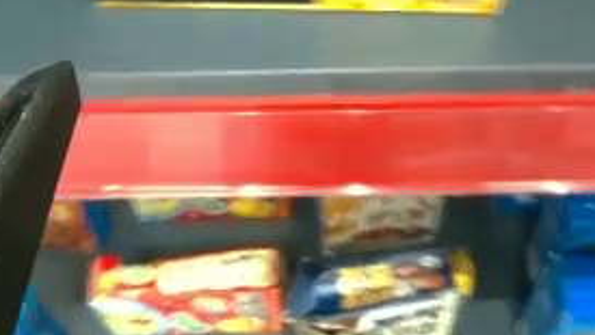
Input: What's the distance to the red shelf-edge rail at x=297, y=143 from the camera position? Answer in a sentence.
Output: It's roughly 10.2 inches from the lens.
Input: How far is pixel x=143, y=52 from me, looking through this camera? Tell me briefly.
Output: 10.3 inches.
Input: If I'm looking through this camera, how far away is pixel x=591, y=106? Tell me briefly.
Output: Estimated at 10.0 inches.
